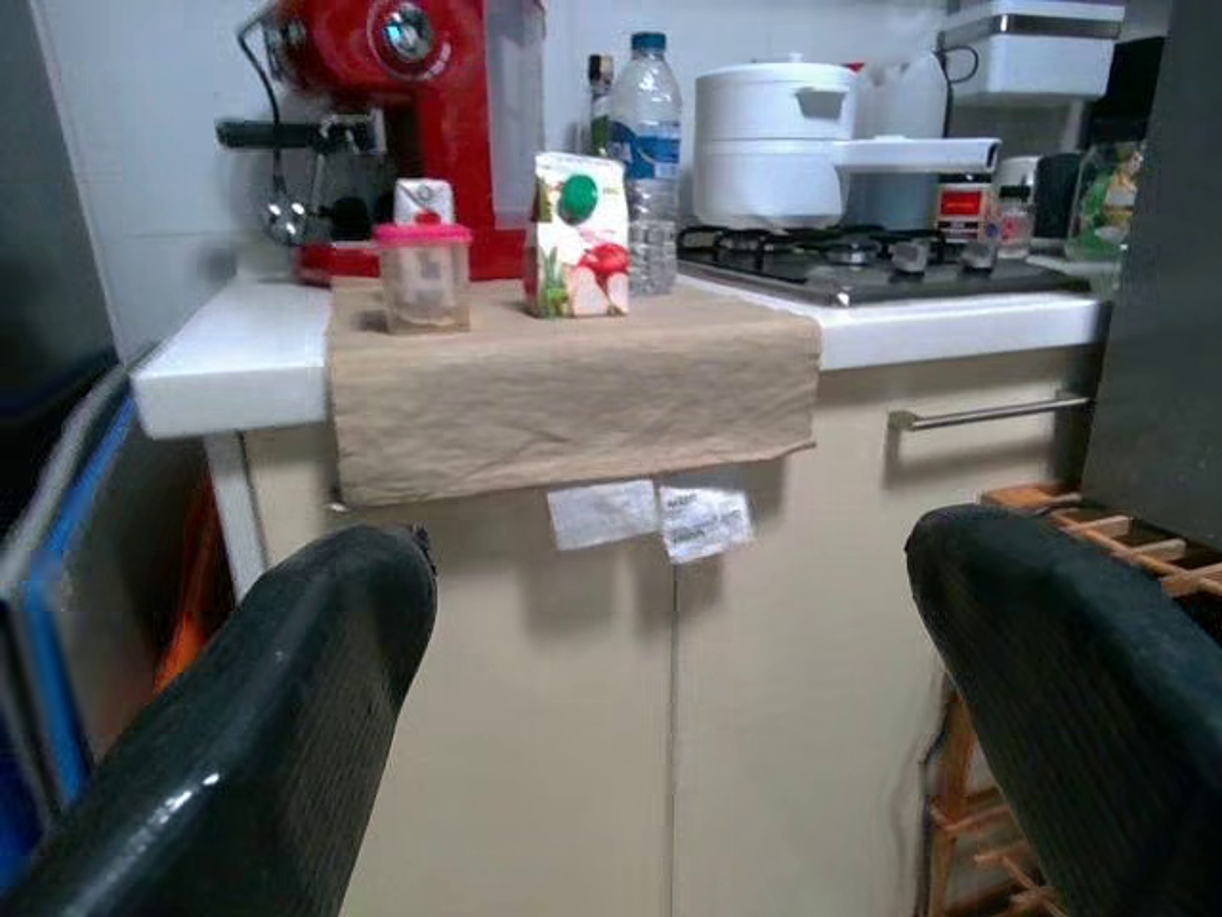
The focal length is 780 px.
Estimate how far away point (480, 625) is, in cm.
53.0
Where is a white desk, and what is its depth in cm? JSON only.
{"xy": [210, 373], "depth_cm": 41.6}
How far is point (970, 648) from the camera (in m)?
0.09
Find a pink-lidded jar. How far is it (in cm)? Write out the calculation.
Pixel: (422, 277)
Edge pixels: (380, 276), (467, 273)
Size in the image = √((467 − 380)² + (276 − 273)²) = 87 px
Physical size ≈ 5.4 cm
Distance = focal length × physical size / size in the image = 780 × 5.4 / 87 = 48.4 cm
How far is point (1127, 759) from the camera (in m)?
0.06
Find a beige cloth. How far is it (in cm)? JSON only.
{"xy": [575, 383], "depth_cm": 47.5}
